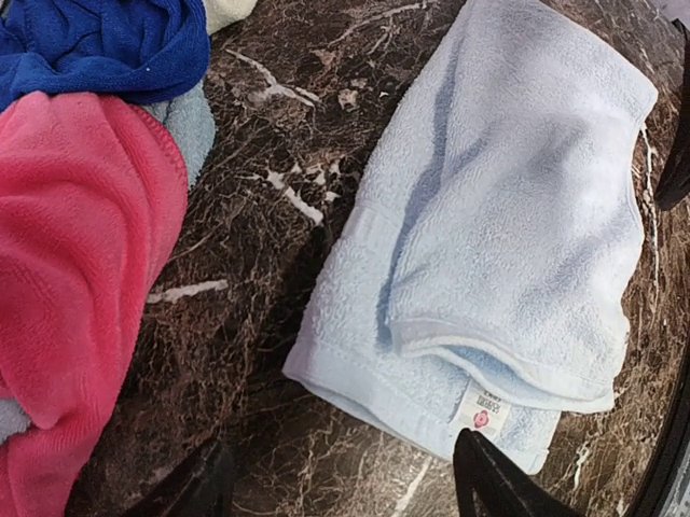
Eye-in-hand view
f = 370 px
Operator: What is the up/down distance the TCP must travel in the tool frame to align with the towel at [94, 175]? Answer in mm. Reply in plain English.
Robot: The TCP, moving up or down in the tool frame to center on the towel at [94, 175], needs to go 70 mm up.
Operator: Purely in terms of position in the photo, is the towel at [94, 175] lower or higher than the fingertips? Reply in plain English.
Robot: The towel at [94, 175] is higher in the photo.
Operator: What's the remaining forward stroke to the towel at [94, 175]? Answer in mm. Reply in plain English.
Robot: Looking down the gripper's axis, the fingertips are behind the towel at [94, 175] by 46 mm.
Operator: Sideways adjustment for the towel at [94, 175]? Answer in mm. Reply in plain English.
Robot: The sideways correction needed to align the end effector with the towel at [94, 175] is 86 mm to the left.
